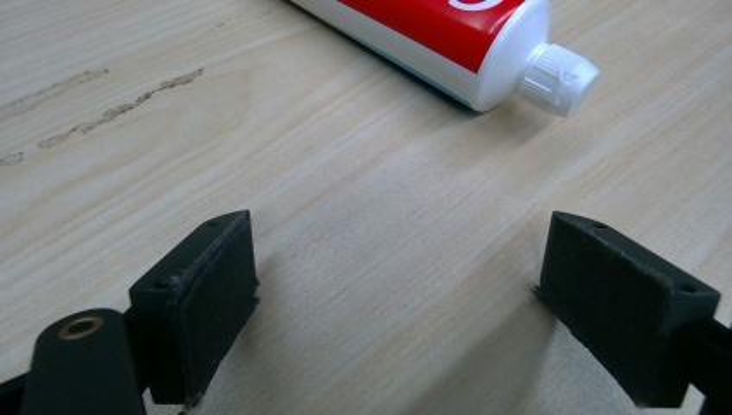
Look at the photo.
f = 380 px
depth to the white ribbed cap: 11 cm
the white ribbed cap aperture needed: 2 cm
